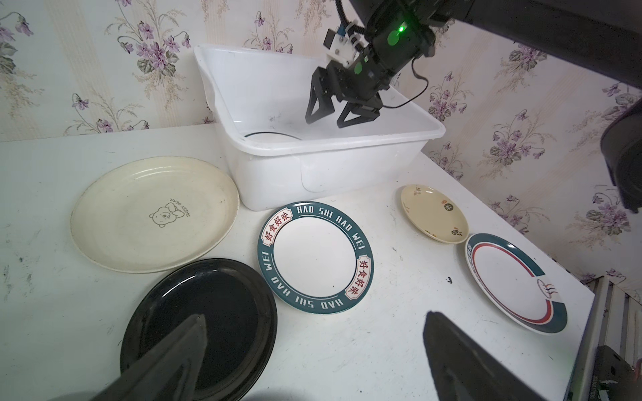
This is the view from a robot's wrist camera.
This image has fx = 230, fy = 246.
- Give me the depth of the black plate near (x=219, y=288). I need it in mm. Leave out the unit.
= 281
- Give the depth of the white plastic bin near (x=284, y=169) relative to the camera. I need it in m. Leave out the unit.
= 0.318
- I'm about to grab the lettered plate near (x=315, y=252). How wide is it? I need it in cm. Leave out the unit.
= 17.8
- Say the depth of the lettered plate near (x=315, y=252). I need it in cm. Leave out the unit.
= 35.6
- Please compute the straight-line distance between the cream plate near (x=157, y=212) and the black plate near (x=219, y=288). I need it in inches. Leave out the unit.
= 6.0
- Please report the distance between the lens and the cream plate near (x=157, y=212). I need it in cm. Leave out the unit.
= 33.4
